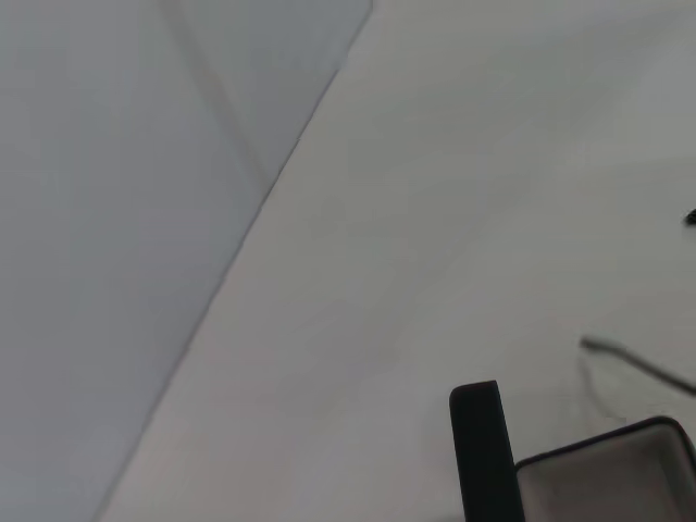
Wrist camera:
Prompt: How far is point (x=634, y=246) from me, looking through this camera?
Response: 39.2 cm

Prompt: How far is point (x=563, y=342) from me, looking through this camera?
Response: 36.9 cm

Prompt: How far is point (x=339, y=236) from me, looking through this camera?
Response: 49.9 cm

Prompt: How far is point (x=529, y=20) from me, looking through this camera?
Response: 57.1 cm

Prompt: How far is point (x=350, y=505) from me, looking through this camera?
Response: 35.9 cm

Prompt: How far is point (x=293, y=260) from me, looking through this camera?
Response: 50.0 cm

